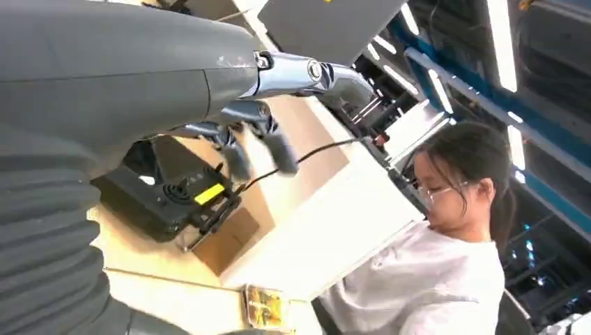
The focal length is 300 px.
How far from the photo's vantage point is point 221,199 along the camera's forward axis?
39.5 cm
